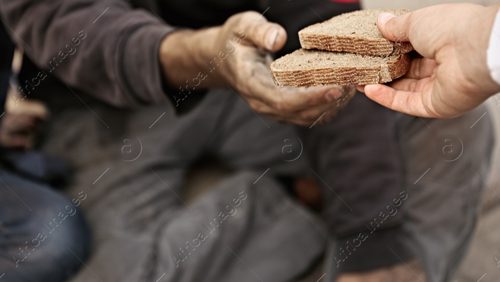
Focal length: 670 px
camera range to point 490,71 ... 47 cm.
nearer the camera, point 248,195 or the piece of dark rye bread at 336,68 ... The piece of dark rye bread at 336,68.
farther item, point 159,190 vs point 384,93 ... Point 159,190.
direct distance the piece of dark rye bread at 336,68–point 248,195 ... 26 cm.
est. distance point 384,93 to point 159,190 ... 33 cm.
